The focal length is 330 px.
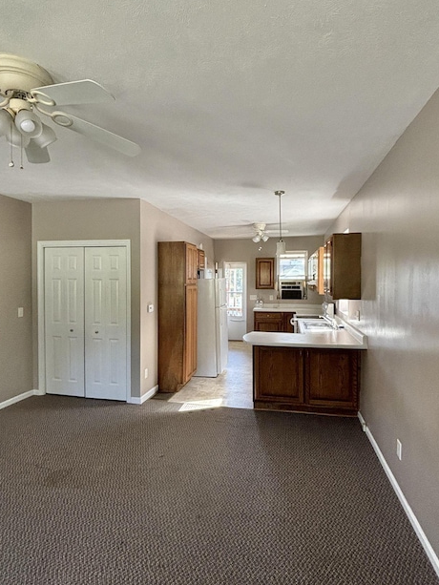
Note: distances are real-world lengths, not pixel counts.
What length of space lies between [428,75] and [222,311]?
4522mm

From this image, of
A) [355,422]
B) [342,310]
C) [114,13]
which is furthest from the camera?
[342,310]

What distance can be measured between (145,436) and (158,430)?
0.17 metres

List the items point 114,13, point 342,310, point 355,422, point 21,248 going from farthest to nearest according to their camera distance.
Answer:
point 342,310, point 21,248, point 355,422, point 114,13

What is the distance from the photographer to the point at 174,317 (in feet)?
15.9

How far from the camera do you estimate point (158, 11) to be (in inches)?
50.2

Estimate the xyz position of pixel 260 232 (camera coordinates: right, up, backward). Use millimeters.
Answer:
(755, 1116, -6180)

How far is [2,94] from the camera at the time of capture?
5.22 ft

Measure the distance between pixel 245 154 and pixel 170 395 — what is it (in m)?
3.37

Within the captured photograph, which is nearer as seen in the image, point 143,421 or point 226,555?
point 226,555

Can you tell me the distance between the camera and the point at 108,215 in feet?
14.3

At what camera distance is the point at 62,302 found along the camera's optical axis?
457 centimetres

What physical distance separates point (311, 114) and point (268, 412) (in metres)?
3.21

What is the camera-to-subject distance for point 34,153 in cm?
200

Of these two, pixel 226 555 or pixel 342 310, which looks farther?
pixel 342 310

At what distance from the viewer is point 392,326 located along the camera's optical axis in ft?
8.45

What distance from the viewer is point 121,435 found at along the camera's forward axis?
11.4 ft

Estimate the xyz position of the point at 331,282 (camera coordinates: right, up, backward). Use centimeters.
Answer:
(132, 11, -391)

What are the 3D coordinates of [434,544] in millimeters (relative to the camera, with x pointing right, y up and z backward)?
(1163, -1361, -1804)

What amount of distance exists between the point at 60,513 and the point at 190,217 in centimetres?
433

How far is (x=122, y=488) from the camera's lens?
258 cm

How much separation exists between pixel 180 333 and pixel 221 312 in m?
1.14
